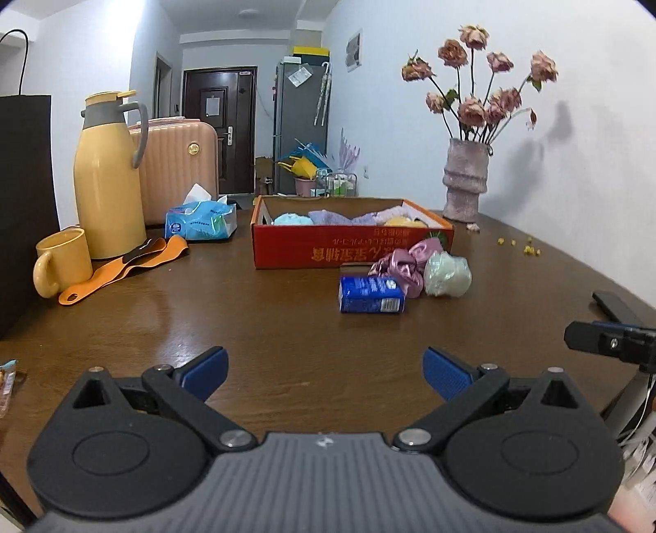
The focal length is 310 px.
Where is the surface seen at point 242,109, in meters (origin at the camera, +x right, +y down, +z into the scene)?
(-1.338, -2.587, 4.207)

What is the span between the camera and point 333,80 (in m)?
2.701

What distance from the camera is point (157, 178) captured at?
0.586 meters

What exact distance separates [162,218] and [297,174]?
7.969 ft

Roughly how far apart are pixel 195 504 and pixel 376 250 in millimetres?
457

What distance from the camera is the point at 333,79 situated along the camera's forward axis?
104.86 inches

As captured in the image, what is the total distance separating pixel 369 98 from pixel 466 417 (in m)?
2.280

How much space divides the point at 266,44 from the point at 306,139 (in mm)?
2399

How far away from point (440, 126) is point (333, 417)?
4.484ft

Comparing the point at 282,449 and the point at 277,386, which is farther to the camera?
the point at 277,386

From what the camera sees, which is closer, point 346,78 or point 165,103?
point 346,78

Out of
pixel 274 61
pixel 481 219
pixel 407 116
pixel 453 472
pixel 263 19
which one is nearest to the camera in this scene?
pixel 453 472

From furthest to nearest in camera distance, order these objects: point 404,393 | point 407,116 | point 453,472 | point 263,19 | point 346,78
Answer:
1. point 263,19
2. point 346,78
3. point 407,116
4. point 404,393
5. point 453,472

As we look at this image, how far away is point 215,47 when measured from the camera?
3.587 metres

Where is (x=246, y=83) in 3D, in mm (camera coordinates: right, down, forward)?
(-1270, -2985, 4029)

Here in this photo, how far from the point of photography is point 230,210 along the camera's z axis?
1.871ft

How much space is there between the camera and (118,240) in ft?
1.533

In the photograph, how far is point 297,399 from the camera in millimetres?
237

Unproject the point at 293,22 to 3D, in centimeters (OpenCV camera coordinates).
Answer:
(-46.3, -349.6, 318.4)

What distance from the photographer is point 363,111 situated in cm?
208.5

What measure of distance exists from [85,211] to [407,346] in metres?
0.569

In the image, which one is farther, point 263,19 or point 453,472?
point 263,19

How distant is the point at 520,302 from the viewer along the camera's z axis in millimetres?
403
